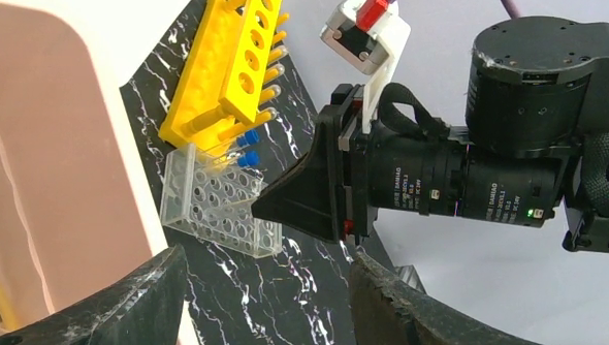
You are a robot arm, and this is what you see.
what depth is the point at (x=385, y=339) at ~100 millimeters
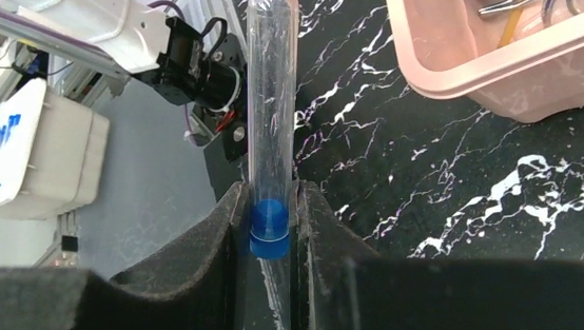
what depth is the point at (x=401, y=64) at ~271 millimeters
